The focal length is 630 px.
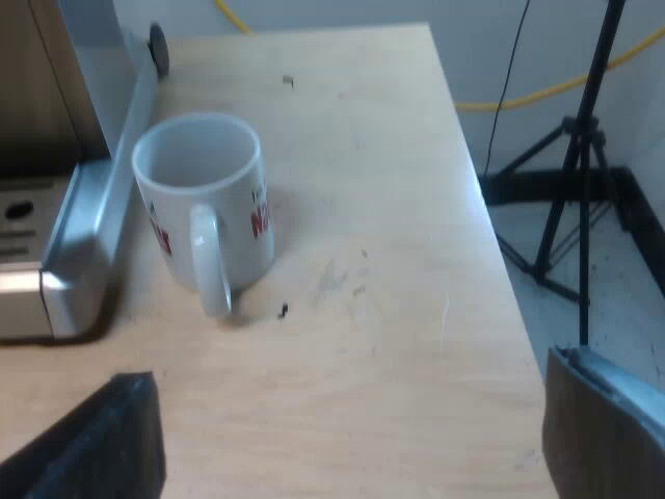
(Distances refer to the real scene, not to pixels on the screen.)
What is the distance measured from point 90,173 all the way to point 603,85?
47.49 inches

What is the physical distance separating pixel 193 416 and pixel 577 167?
42.46 inches

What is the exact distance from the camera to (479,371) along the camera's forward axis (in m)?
0.404

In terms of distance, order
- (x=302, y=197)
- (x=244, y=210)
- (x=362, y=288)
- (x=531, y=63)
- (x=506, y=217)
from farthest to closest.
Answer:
(x=506, y=217), (x=531, y=63), (x=302, y=197), (x=362, y=288), (x=244, y=210)

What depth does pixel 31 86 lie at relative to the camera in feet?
1.424

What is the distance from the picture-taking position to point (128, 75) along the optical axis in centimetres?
53.4

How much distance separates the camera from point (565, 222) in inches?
58.02

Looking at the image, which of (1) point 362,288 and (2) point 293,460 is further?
(1) point 362,288

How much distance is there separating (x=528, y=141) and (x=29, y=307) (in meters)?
1.210

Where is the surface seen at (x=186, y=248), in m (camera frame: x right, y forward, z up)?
(-0.103, 0.421, 0.008)

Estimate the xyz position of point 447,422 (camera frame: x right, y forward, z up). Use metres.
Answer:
(0.063, 0.380, -0.096)

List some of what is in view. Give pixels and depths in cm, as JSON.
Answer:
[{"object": "tabletop", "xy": [395, 312], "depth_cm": 43.9}, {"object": "espresso machine", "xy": [73, 234], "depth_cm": 41.8}]

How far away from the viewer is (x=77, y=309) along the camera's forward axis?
15.96 inches

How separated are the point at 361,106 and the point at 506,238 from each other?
1004mm

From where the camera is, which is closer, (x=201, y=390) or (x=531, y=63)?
(x=201, y=390)

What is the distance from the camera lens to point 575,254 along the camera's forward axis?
4.783ft

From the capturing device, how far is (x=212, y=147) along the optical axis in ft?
1.479

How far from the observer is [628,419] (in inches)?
3.26
